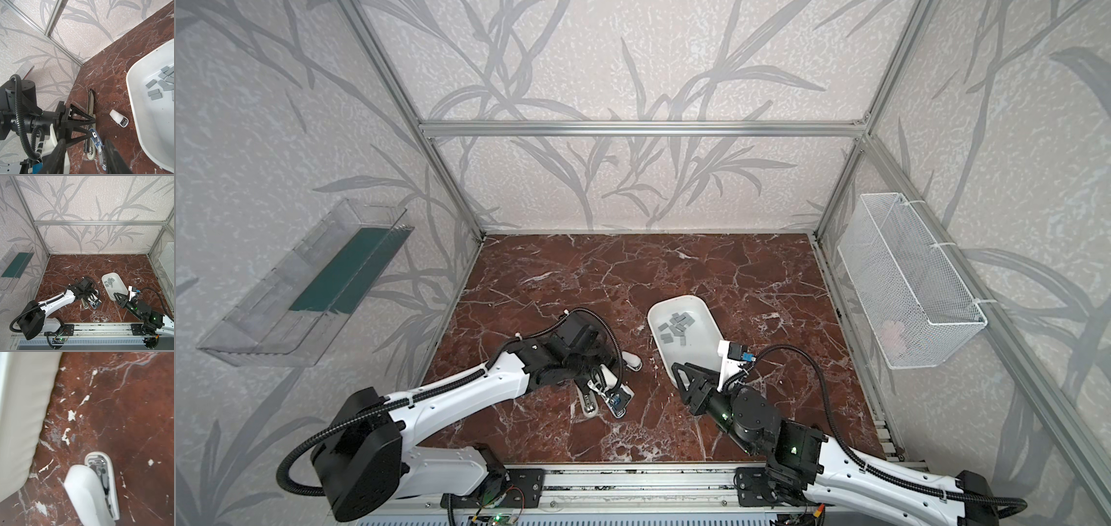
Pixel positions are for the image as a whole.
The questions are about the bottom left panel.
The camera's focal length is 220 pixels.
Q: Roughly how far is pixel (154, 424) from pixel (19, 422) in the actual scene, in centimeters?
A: ~10.9 centimeters
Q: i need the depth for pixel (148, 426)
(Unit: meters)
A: ~0.160 meters
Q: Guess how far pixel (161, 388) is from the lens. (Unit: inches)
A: ~5.8 inches
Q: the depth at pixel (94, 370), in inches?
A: ~6.9 inches
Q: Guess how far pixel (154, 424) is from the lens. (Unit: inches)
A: ~6.1 inches
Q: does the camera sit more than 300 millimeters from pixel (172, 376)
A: no
